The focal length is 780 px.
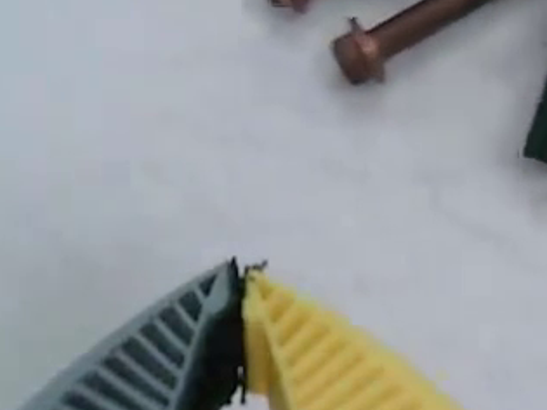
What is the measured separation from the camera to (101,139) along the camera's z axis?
0.269 meters

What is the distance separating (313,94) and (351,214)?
1.51 inches

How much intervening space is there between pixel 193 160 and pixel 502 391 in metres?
0.117

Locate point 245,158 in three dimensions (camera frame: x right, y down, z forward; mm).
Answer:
(-9, -15, 247)

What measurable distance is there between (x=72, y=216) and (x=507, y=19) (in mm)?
159

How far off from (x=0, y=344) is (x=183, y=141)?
106 millimetres

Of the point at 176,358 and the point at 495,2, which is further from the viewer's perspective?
the point at 495,2

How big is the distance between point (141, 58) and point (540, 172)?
0.133m

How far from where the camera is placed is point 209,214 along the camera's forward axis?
0.829 ft

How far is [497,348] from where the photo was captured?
0.213 metres

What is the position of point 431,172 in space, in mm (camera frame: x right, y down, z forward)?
(45, -9, 222)

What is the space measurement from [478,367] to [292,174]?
0.078 meters

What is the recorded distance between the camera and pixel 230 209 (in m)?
0.249

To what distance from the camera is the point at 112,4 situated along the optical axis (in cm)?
26.5

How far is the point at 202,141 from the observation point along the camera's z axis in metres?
0.252

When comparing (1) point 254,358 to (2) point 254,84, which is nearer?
(1) point 254,358

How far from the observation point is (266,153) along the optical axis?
0.244 m

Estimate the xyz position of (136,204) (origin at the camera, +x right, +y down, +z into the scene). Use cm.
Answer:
(-4.6, 0.0, 26.4)

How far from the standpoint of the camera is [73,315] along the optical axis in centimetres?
27.7

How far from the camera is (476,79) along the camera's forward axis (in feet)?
0.707

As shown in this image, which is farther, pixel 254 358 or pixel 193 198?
pixel 193 198
